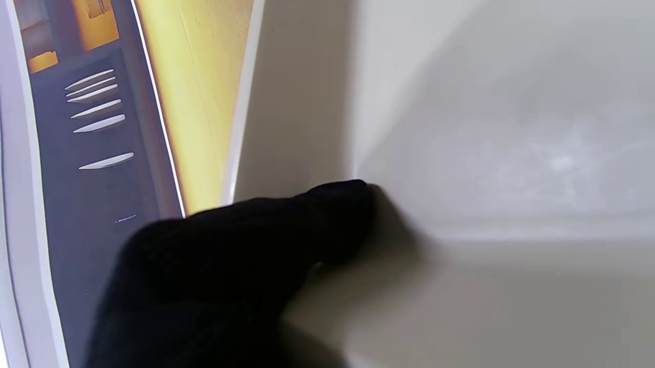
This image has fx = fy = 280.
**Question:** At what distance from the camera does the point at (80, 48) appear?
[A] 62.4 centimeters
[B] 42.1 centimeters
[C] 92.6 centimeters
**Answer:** B

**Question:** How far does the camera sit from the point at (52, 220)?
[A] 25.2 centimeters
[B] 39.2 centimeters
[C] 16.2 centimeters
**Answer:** B

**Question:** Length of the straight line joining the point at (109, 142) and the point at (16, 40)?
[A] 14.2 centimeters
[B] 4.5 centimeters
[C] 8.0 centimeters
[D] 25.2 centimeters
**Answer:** D

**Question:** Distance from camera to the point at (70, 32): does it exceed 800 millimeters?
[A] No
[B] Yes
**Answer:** A

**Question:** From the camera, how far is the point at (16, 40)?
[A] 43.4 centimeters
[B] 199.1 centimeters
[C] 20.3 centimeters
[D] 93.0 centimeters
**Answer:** A

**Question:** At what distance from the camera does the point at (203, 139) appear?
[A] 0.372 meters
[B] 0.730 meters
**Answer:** A

